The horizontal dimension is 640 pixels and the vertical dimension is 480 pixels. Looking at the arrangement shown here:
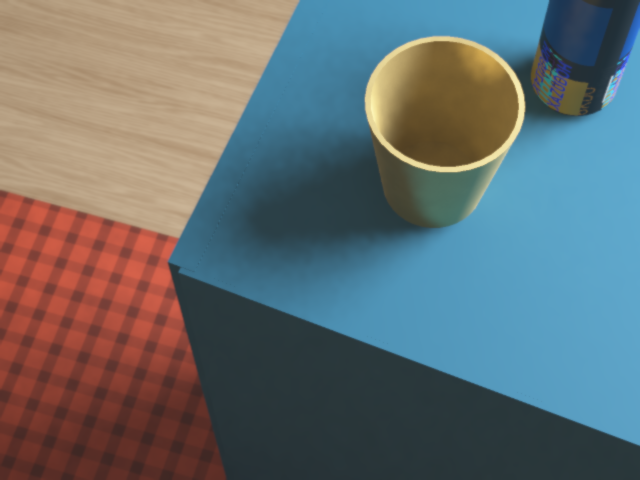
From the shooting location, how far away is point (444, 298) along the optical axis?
2.393ft

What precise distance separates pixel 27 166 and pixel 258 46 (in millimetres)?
570

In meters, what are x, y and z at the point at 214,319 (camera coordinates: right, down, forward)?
(-0.065, 0.049, 0.784)

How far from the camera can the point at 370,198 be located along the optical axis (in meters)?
0.758

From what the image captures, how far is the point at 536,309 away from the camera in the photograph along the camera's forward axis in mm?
726

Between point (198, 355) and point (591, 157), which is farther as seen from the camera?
point (198, 355)

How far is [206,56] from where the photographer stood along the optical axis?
9.295ft

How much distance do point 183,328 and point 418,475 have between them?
715mm

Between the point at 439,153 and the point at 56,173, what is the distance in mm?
2042

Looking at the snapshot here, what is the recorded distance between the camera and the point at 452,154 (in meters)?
0.766

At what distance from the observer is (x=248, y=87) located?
279.7cm

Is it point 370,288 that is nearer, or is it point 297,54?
point 370,288

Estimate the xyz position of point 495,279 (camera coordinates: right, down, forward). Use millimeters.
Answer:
(101, 23, 734)

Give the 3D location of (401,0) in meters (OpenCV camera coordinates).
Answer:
(0.052, -0.153, 0.820)

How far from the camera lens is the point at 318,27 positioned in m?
0.811

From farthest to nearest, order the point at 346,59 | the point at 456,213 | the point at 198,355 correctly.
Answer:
the point at 198,355 → the point at 346,59 → the point at 456,213

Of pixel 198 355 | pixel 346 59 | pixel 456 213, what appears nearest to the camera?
pixel 456 213

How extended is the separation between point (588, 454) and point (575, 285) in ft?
0.318

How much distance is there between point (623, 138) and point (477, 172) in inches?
5.74

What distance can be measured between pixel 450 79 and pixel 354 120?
81 mm

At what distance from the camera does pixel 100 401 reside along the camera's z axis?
153.3 cm

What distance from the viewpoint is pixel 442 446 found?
32.44 inches

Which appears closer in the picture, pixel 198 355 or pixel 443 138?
pixel 443 138
